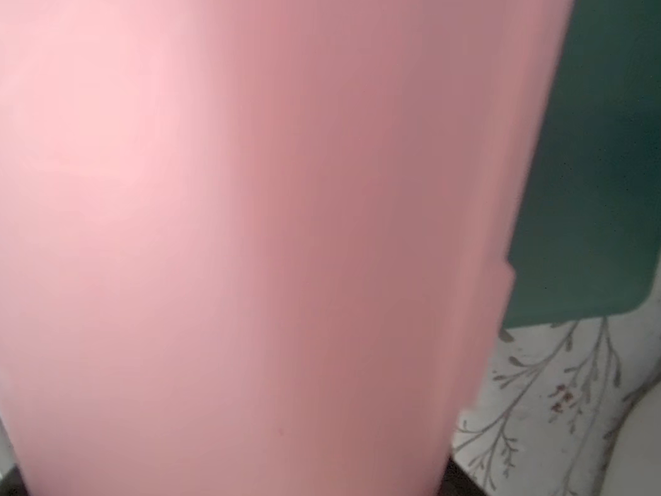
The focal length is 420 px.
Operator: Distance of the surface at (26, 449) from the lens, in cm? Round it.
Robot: Approximately 7 centimeters
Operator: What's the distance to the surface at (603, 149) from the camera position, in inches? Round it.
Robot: Approximately 5 inches
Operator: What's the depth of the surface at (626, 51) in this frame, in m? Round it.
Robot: Approximately 0.11 meters
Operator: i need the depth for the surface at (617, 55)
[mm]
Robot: Approximately 112 millimeters
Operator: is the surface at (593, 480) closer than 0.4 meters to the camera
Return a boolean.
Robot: True
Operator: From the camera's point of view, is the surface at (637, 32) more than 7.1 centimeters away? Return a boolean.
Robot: True
